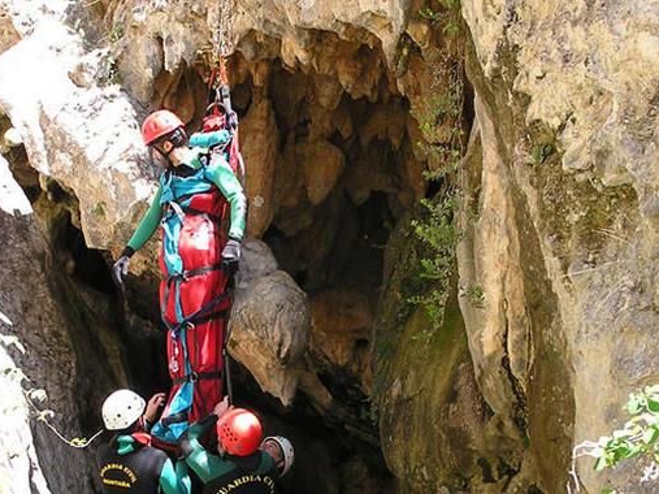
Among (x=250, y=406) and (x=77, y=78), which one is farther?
(x=250, y=406)

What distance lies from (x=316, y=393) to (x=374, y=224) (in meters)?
1.60

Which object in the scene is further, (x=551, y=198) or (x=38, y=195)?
(x=38, y=195)

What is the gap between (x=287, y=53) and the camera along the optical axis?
768 cm

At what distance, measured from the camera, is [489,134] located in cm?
605

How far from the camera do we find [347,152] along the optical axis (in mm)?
9353

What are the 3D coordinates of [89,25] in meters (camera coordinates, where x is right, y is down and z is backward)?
(-1.80, -1.66, -8.52)

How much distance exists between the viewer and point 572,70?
201 inches

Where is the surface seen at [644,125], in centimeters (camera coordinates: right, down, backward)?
(131, -51, -483)

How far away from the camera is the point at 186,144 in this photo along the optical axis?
727cm

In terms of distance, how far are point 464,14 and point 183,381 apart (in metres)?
2.87

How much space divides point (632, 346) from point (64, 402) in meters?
4.51

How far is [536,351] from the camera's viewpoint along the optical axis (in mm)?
5924

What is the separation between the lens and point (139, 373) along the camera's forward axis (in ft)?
31.9

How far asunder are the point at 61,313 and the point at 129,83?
1.81 meters

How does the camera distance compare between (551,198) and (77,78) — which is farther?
(77,78)

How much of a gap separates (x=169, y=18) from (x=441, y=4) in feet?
6.79

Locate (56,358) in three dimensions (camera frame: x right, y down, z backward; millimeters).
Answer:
(-1962, 799, -8151)

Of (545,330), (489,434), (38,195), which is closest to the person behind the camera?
(545,330)

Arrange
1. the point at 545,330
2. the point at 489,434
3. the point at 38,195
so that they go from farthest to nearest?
the point at 38,195 > the point at 489,434 > the point at 545,330

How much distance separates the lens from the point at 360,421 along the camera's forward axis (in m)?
10.1

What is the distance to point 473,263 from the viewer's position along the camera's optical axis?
22.0 ft

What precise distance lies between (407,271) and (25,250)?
2.94 metres
